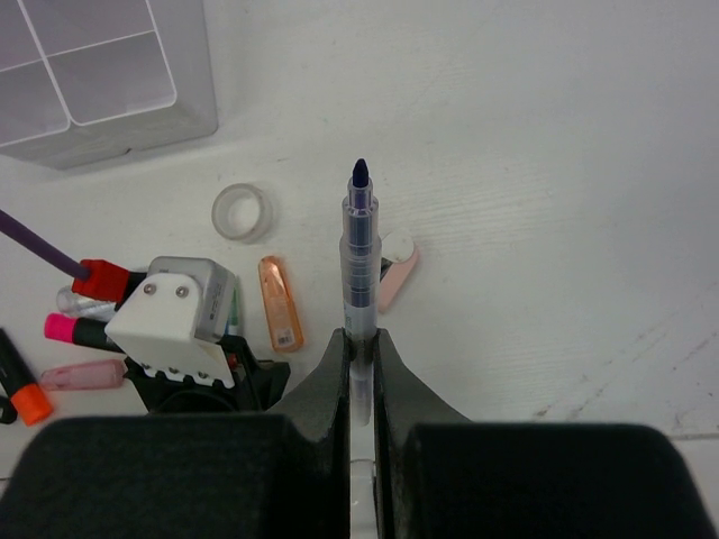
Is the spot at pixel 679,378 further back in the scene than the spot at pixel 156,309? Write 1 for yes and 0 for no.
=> 1
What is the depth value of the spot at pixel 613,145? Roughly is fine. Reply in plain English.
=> Looks like 35cm.
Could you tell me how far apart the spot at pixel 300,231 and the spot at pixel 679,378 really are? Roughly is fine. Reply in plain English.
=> Around 33cm.
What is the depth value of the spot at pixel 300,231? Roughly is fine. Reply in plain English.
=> Approximately 39cm.
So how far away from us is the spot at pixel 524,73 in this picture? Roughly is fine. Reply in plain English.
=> 37cm or so.
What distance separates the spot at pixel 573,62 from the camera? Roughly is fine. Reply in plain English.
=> Roughly 36cm from the viewpoint.
